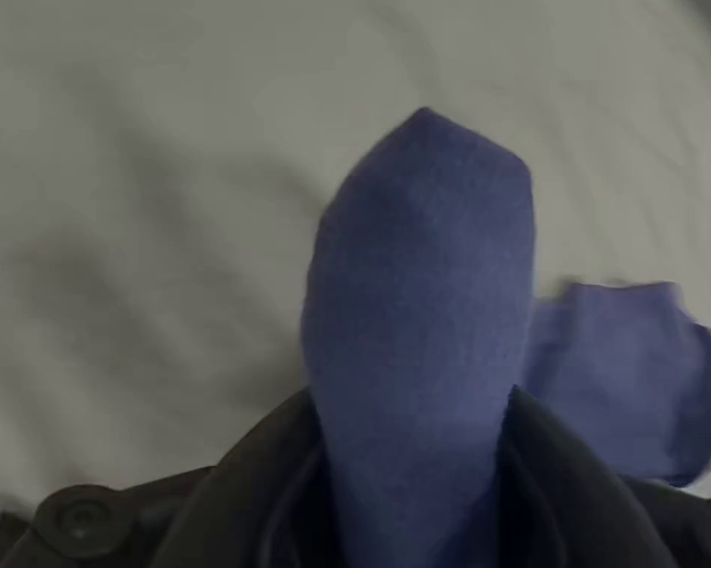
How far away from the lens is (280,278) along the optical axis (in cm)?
18.4

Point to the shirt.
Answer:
(416,301)

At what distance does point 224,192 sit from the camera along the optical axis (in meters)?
0.177

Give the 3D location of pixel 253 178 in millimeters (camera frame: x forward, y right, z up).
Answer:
(182, -46, 45)

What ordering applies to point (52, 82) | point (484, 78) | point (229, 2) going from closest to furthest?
point (52, 82) < point (229, 2) < point (484, 78)

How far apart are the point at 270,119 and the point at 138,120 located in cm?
6.1

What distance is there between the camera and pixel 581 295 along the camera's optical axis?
0.810 feet

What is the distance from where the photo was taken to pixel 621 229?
279 mm

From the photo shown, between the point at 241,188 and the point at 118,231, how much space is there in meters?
0.056

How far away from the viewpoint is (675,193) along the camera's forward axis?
324 millimetres

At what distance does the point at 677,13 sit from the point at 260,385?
0.741 metres

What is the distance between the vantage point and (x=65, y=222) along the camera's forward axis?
0.149 m

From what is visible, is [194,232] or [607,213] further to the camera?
[607,213]

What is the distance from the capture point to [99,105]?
15.5 cm

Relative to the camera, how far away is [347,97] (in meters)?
0.200

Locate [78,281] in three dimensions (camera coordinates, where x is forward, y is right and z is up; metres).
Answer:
(0.151, -0.111, -0.006)

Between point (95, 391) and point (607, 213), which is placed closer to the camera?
point (95, 391)

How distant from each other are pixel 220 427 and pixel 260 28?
187 millimetres
